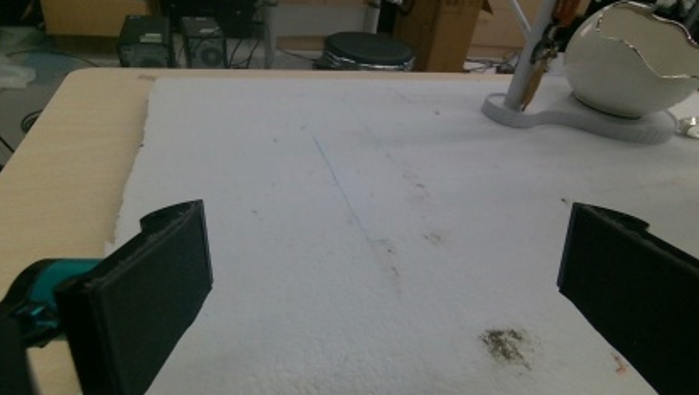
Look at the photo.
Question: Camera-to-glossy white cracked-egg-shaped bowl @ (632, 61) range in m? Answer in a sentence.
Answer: Looking through the camera, the glossy white cracked-egg-shaped bowl @ (632, 61) is about 0.361 meters away.

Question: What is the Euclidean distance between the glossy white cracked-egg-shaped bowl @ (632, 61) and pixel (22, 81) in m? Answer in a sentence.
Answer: Taking depth into account, the glossy white cracked-egg-shaped bowl @ (632, 61) and pixel (22, 81) are 2.183 meters apart.

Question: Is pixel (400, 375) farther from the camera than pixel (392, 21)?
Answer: Nope

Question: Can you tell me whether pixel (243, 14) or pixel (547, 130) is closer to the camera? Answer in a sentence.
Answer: Between pixel (243, 14) and pixel (547, 130), the one that comes first in depth is pixel (547, 130).

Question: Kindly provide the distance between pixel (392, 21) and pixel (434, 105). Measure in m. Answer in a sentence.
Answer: The distance from pixel (392, 21) to pixel (434, 105) is 2.416 meters.

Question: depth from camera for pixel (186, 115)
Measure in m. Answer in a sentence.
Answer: The z-distance from the camera to pixel (186, 115) is 0.314 meters.

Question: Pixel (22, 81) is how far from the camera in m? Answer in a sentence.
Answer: The distance from the camera to pixel (22, 81) is 1.619 meters.

